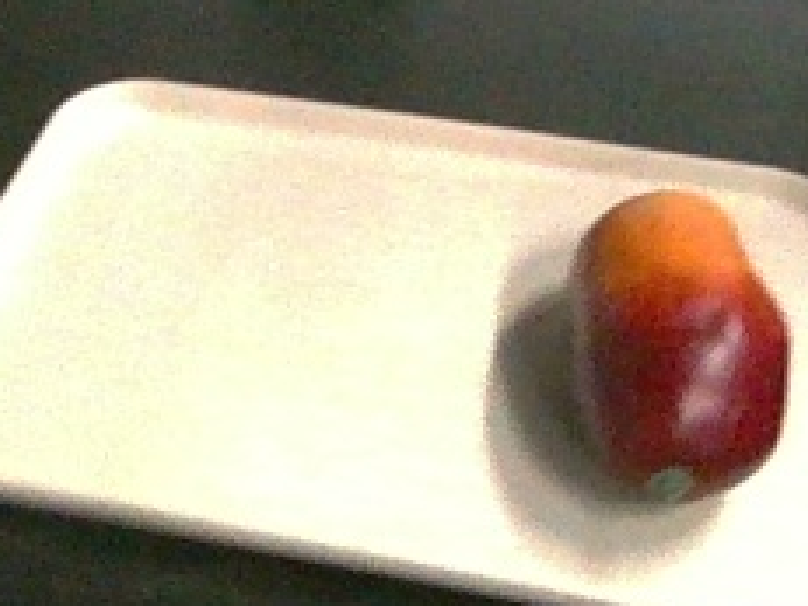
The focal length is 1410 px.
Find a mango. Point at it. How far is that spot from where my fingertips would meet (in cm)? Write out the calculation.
Where the fingertips would meet: at (362, 541), depth: about 10.0 cm
Mango: at (676, 341), depth: about 38.5 cm
Ahead = object depth - fingertip depth = 38.5 - 10.0 = 28.5 cm
Right of the fingertips: about 11.1 cm
Down from the fingertips: about 1.0 cm
Straight-line distance = sqrt(ahead^2 + right^2 + down^2) = sqrt(28.5^2 + 11.1^2 + 1.0^2) = 30.6 cm
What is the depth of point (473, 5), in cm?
65.7
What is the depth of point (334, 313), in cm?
47.4
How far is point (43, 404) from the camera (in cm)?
43.5
